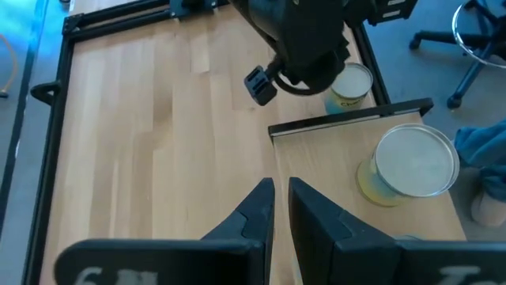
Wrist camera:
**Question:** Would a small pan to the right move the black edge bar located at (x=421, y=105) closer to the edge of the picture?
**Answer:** No

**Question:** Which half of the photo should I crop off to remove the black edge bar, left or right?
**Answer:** Right

